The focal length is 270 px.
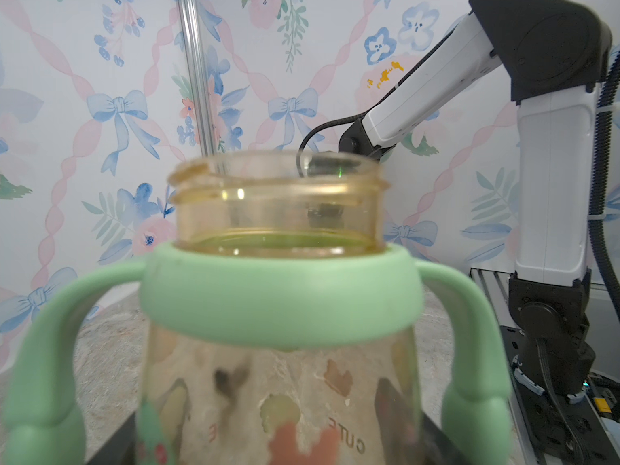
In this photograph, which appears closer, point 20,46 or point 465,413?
point 465,413

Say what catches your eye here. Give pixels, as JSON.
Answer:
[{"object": "pale green handle ring", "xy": [275, 290]}]

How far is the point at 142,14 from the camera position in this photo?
23.82 inches

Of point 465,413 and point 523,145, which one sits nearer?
point 465,413

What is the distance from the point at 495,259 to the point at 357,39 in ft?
1.77

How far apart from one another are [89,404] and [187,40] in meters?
0.82

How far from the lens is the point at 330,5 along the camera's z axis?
604mm

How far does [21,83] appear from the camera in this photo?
1.348 ft

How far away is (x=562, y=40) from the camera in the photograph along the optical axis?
0.27m

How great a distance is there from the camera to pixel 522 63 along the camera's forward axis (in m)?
0.30

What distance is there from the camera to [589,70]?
271mm

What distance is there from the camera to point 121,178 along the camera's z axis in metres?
0.59

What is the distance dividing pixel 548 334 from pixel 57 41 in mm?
869

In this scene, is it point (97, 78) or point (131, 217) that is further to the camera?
point (131, 217)

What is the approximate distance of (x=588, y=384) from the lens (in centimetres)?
38.2

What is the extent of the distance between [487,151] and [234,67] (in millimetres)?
640

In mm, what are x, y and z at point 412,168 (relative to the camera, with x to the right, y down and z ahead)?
(226, -134, 643)

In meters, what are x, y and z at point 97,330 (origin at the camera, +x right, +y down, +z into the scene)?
(-0.412, 0.178, 0.479)
